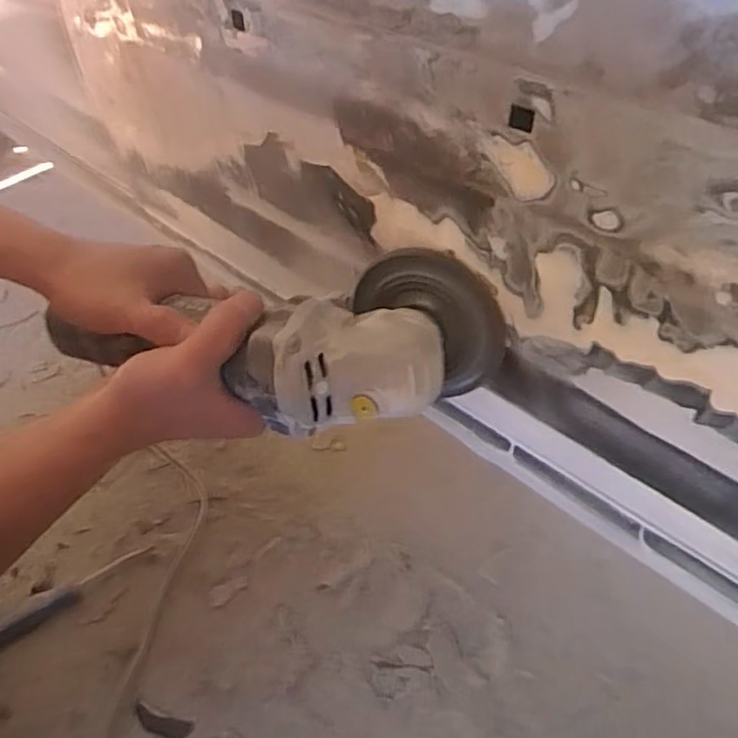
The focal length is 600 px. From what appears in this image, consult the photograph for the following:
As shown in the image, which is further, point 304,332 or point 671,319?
point 304,332

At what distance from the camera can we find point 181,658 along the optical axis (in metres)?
0.560

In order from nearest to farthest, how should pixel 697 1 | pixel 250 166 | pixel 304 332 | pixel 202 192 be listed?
pixel 697 1, pixel 304 332, pixel 250 166, pixel 202 192

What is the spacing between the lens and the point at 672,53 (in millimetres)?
208

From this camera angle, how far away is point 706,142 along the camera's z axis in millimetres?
217

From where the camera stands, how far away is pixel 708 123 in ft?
0.697

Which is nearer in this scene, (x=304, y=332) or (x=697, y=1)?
(x=697, y=1)

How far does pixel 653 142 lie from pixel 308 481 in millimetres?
584

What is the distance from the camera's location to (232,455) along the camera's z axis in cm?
75.8

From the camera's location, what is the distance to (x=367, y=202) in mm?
360

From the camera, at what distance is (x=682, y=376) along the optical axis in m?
0.276

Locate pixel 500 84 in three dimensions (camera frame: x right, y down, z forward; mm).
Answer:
(54, -119, 258)

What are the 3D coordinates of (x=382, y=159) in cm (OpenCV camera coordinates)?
(0.7, -11.3, 32.9)

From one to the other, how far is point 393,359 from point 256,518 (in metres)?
0.444

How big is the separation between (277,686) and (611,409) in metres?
0.412

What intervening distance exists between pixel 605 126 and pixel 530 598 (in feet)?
1.726

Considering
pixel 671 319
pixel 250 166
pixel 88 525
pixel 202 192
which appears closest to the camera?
pixel 671 319

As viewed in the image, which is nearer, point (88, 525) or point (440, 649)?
point (440, 649)

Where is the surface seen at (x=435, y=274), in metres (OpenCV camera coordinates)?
(0.037, -0.052, 0.340)

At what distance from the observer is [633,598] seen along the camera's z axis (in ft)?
2.093

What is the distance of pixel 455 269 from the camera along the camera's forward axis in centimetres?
33.4

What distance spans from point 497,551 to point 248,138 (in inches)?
19.71

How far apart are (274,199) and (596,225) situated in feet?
0.807
